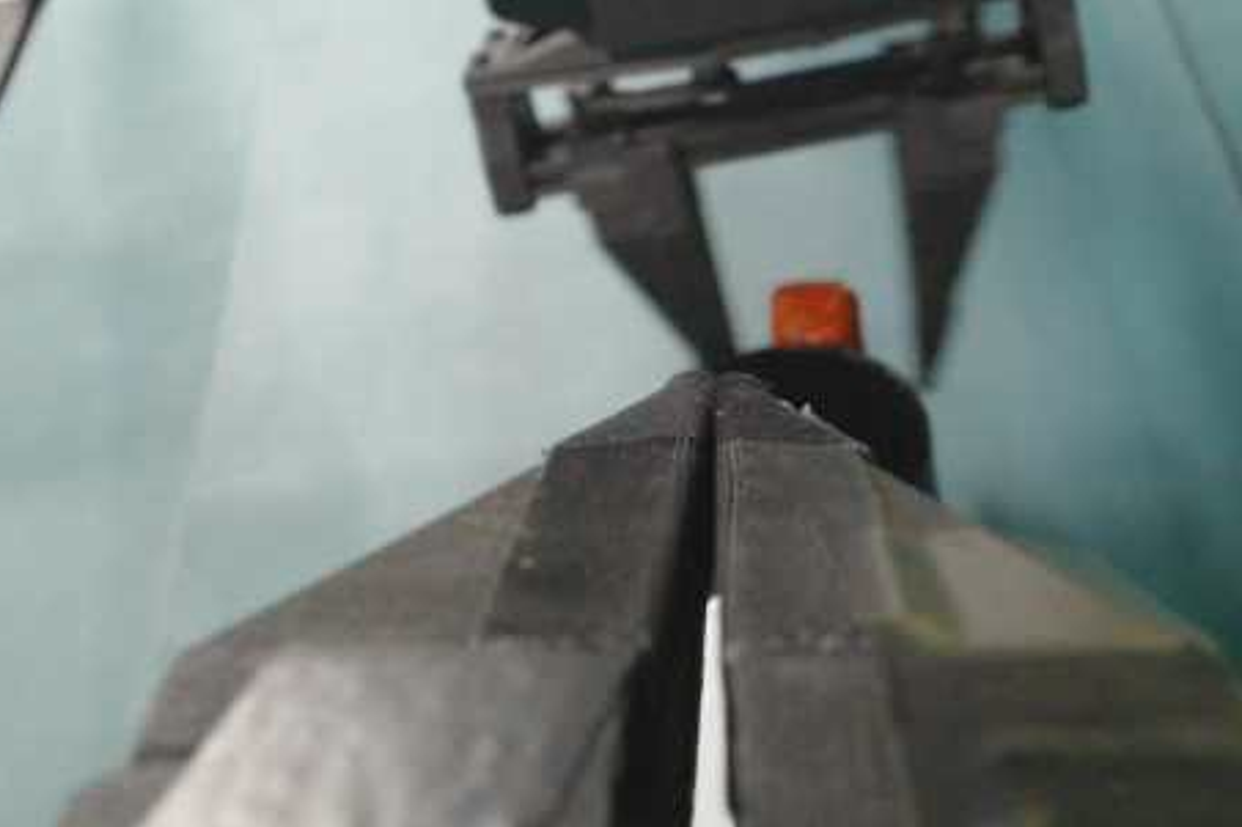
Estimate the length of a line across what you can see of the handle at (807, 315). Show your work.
Real span ≈ 2.3 cm
Opposite edges: (770, 315), (861, 315)
Span in pixels = 861 - 770 = 91 px
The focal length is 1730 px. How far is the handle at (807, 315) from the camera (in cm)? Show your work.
Depth = focal length * real span / span in pixels = 1730 * 2.3 / 91 = 43.7 cm
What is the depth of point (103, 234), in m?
0.624
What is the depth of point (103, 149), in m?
0.665
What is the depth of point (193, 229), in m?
0.618
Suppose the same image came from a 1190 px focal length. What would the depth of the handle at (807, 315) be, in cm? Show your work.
Depth = focal length * real span / span in pixels = 1190 * 2.3 / 91 = 30.1 cm
